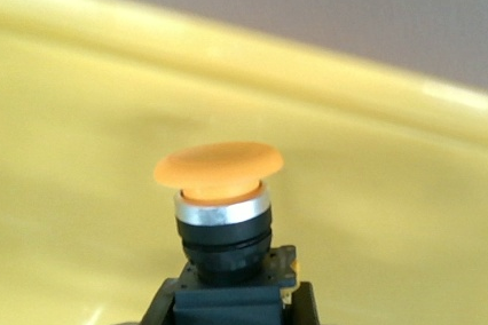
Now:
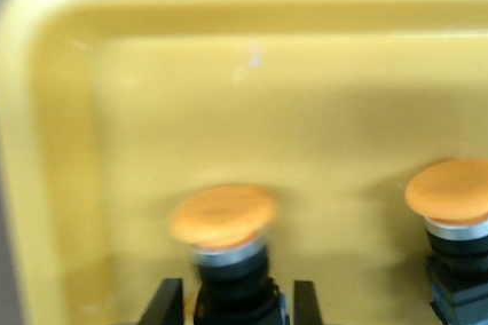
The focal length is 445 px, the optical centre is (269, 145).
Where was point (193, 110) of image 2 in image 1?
[43, 108]
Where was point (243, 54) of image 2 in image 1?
[99, 70]
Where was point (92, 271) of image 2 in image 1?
out of view
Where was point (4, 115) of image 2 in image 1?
out of view
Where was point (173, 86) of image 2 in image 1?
[29, 82]
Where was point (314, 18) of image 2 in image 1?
[161, 58]
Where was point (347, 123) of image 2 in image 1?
hidden
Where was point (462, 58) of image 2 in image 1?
[294, 124]
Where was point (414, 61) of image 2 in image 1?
[252, 115]
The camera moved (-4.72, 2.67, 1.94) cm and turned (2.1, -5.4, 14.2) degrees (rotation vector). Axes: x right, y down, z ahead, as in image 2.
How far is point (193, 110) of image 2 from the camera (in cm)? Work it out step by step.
In image 1: (43, 108)
Lens distortion: small
With the camera's turn undone = (43, 108) rotated by (-2.1, 5.4, -14.2) degrees = (93, 175)
Parallax in x = 93 - 193 = -100 px
Pixels from centre = 93 - 269 = -176 px
Depth = (focal length × move right - pixels from centre × move ahead) / parallax = (445 × (-4.72) - (-176) × 1.94) / (-100) = (-2100.4 - (-341.44)) / (-100) = -1758.96 / (-100) = 17.6 cm
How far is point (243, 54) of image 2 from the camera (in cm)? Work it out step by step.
In image 1: (99, 70)
Lens distortion: small
With the camera's turn undone = (99, 70) rotated by (-2.1, 5.4, -14.2) degrees = (135, 126)
Parallax in x = 135 - 243 = -108 px
Pixels from centre = 135 - 269 = -134 px
Depth = (focal length × move right - pixels from centre × move ahead) / parallax = (445 × (-4.72) - (-134) × 1.94) / (-108) = (-2100.4 - (-259.96)) / (-108) = -1840.44 / (-108) = 17.0 cm
